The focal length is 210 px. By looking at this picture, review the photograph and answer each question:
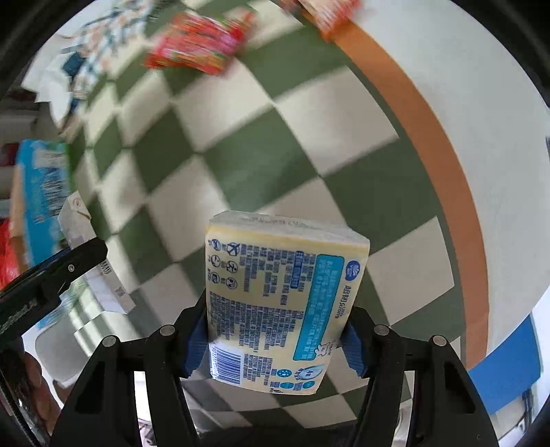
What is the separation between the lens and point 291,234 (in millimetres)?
77

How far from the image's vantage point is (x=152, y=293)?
0.233 metres

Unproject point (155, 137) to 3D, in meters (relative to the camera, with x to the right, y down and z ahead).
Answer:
(-0.130, -0.107, 0.192)

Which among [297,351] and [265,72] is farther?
[265,72]

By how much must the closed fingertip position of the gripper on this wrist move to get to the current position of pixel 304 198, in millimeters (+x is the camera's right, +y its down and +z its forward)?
(25, -65, 44)

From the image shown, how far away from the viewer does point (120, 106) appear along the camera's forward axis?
0.196 m

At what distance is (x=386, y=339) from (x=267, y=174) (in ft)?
0.496

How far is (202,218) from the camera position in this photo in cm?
19.7

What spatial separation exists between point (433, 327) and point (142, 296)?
0.362 meters

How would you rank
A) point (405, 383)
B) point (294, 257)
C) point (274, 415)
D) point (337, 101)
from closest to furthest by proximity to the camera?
point (294, 257), point (337, 101), point (405, 383), point (274, 415)

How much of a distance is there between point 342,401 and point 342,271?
257 mm

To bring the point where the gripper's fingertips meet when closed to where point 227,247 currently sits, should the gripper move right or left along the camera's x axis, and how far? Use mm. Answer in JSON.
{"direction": "left", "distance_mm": 18}

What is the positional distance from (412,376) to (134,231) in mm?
396

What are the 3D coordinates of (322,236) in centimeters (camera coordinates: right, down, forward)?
(1.9, 0.1, 7.9)

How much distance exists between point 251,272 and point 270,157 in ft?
0.402

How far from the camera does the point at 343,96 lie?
149 millimetres

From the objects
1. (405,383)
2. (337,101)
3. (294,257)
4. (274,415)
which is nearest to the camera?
(294,257)

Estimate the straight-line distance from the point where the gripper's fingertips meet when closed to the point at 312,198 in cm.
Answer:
8.5

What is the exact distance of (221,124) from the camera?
6.92 inches

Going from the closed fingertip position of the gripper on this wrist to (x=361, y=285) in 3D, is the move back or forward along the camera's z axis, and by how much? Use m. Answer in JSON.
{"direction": "forward", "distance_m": 0.047}

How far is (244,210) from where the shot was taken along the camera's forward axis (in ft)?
0.612

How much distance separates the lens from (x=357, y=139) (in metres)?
0.155

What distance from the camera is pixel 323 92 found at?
15.2cm

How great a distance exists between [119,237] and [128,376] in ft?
0.767

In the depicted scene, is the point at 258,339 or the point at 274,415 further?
the point at 274,415

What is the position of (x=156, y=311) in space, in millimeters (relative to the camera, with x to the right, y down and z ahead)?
(-156, 104, 239)

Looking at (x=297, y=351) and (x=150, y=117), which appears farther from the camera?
(x=150, y=117)
